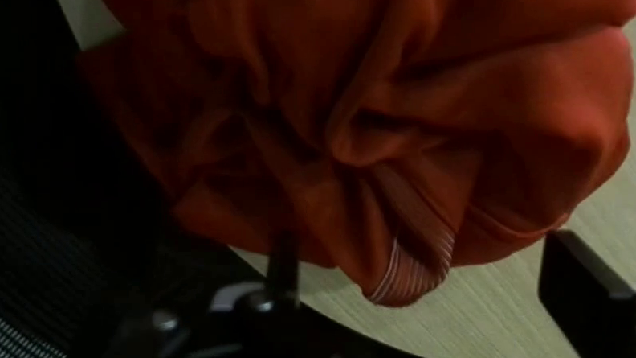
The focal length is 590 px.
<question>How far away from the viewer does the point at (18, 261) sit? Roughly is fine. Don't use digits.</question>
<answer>three hundred eighty-five millimetres</answer>
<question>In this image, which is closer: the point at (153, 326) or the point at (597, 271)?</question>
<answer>the point at (153, 326)</answer>
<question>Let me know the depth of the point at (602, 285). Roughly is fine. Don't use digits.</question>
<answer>one hundred thirty-one millimetres</answer>
